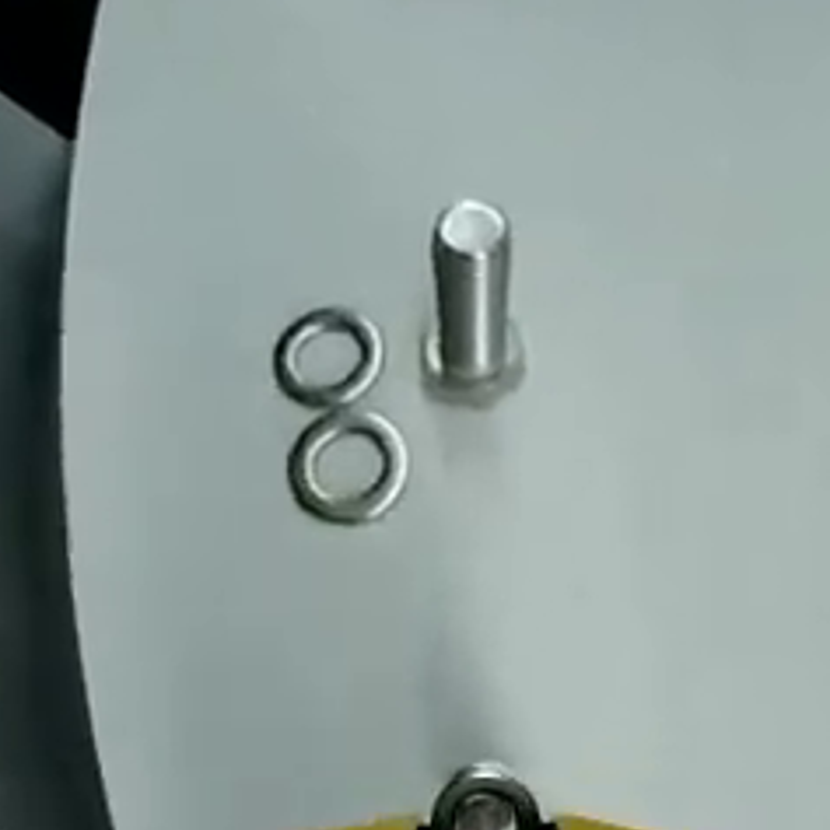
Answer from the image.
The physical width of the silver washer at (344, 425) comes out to 3.6 cm.
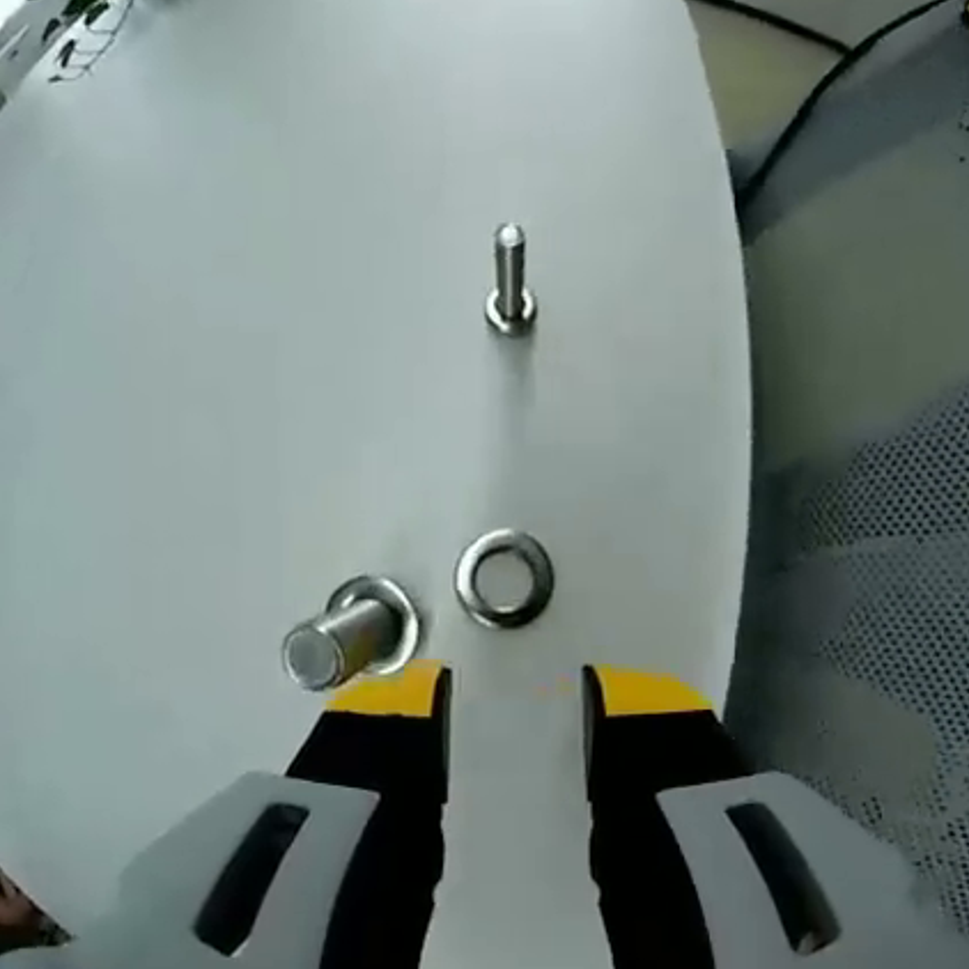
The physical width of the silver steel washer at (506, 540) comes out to 3.7 cm.
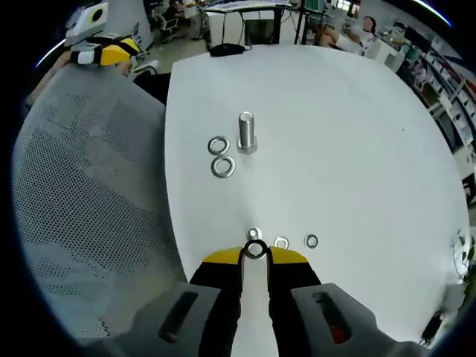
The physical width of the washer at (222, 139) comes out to 3.5 cm.
